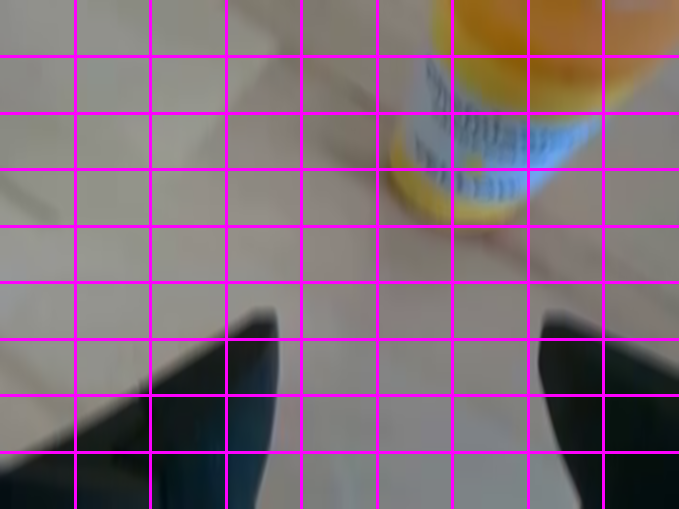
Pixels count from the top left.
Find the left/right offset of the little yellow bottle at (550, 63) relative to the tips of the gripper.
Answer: right by 13 millimeters
